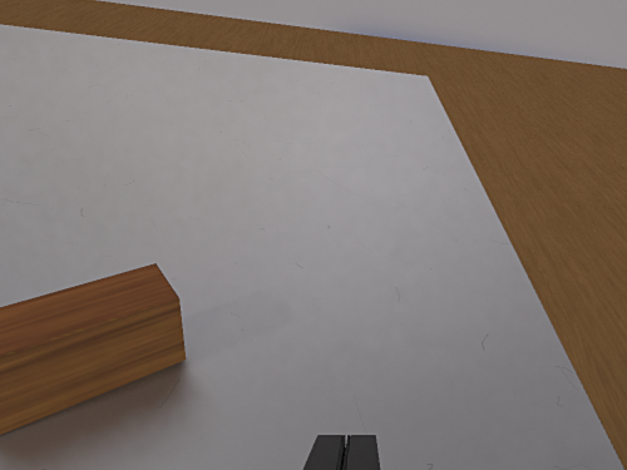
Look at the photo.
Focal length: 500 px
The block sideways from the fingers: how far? Approximately 12.7 centimetres left.
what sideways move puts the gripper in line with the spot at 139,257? 15.1 centimetres left.
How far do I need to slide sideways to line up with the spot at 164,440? Just about 8.9 centimetres left.
